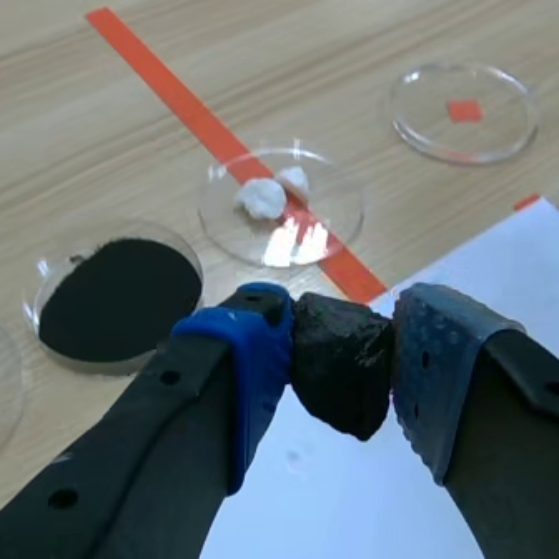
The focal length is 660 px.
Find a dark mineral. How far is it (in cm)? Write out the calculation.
Pixel: (341, 341)
Endpoints: (340, 431), (344, 301)
Apparent size = √((344 − 340)² + (431 − 301)²) = 130 px
Actual size ≈ 3.0 cm
Depth = focal length × actual size ÷ apparent size = 660 × 3.0 ÷ 130 = 15.2 cm
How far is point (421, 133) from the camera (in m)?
0.402
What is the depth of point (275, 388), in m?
0.141
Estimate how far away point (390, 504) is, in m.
0.271
